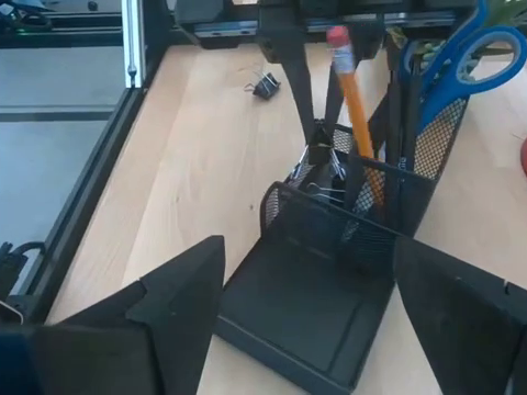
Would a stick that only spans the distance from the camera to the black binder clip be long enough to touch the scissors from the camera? yes
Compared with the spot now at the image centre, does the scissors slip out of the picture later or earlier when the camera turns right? later
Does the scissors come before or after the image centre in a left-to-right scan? after
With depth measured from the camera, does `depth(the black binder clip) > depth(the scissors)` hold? yes
